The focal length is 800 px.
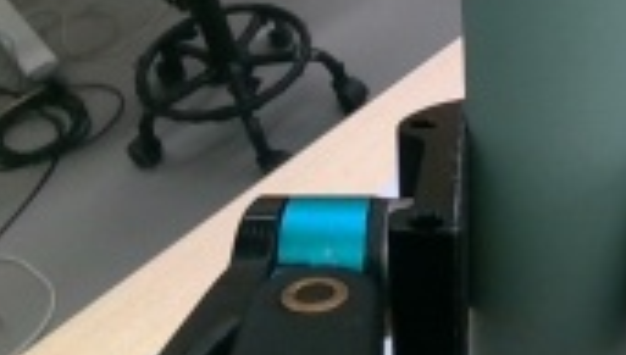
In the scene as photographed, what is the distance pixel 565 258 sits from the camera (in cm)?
9.0

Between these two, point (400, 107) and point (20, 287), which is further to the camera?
point (20, 287)

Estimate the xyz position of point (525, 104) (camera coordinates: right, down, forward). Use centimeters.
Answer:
(2.4, -0.8, 8.6)

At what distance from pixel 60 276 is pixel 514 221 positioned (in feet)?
4.591

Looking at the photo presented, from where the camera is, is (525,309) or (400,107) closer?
(525,309)

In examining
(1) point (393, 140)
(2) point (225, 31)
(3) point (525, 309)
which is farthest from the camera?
(2) point (225, 31)

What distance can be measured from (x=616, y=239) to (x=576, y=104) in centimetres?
1.8

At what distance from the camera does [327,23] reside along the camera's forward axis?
5.574 feet

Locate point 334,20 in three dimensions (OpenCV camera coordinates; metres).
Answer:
(0.051, -0.338, 1.708)

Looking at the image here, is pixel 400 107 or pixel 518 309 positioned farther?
pixel 400 107

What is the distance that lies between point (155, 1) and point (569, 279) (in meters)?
1.924

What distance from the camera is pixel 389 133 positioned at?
569 mm

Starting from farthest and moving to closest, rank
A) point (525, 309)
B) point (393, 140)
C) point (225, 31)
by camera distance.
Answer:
point (225, 31) > point (393, 140) > point (525, 309)

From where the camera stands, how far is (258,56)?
1.472 meters

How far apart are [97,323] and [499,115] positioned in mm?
454

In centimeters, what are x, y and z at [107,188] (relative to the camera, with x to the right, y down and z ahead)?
(-35.7, 1.7, 153.0)

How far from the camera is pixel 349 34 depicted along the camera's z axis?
1657 mm

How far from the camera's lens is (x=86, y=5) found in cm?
197.5

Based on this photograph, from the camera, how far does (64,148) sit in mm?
1614

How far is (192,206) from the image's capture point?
145.6 cm

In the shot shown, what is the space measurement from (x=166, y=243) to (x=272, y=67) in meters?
0.411

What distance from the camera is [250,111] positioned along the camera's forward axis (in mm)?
1429
